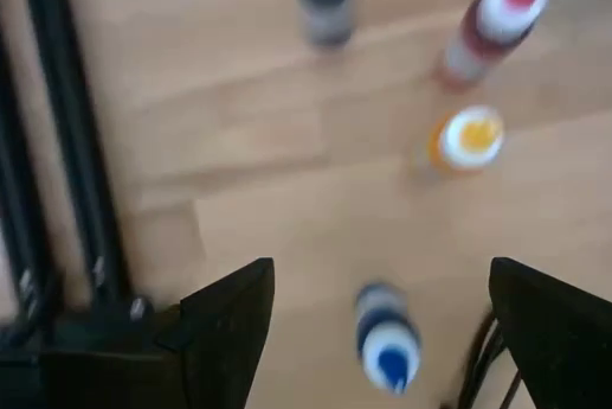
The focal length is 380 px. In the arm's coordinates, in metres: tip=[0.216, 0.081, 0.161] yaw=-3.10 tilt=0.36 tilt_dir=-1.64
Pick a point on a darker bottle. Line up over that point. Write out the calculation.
Darker bottle: at (327, 17)
Spot straight below the gripper: (340, 236)
Gap right in the picture ≈ -0.009 m
Gap up in the picture ≈ 0.137 m
Picture right, in the arm's axes = (cos(yaw), sin(yaw)) = (cos(-3.10), sin(-3.10)) = (-0.999, -0.042)
Picture up, in the arm's axes = (-sin(yaw), cos(yaw)) = (0.042, -0.999)
Move = gap right * picture right + gap up * picture up = -0.009 * (-0.999, -0.042) + 0.137 * (0.042, -0.999) = (0.015, -0.136) m
Goal = tip + move = (0.216, 0.081) + (0.015, -0.136) = (0.231, -0.055) m
Distance to move = sqrt(0.015^2 + (-0.136)^2) = 0.137 m
Lined up already (within 0.02 m)? 0.137 >= 0.02, so no
